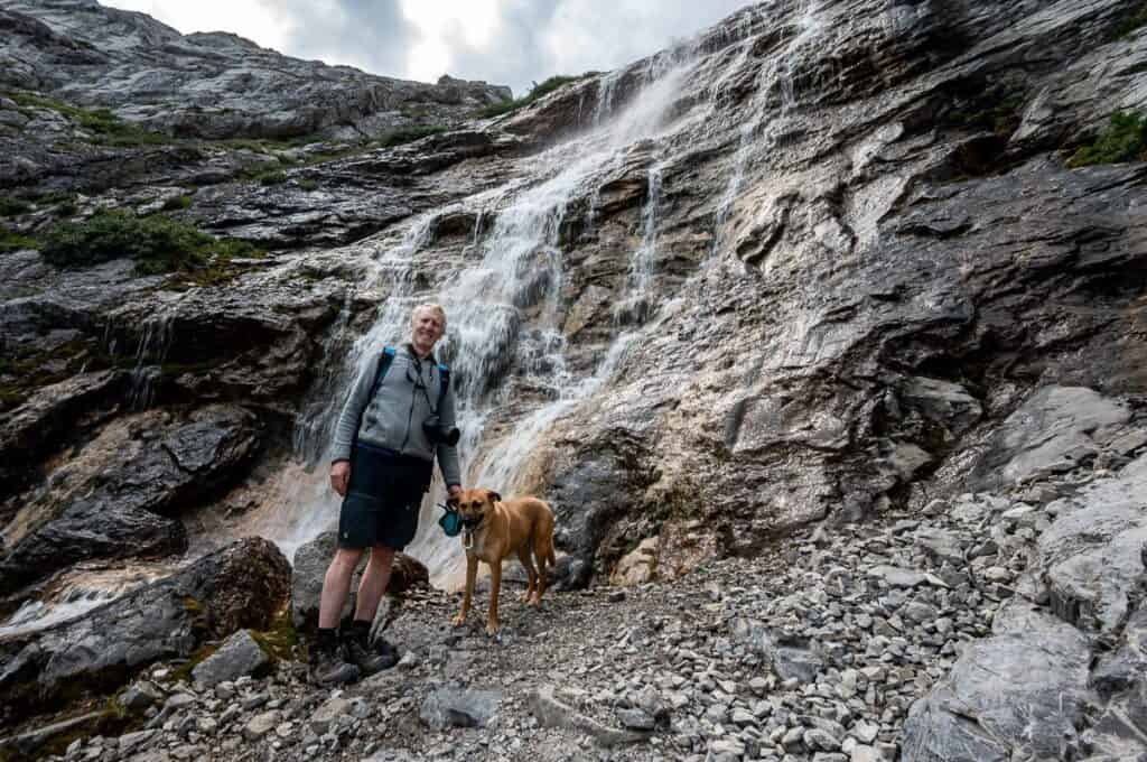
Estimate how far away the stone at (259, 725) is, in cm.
410.2
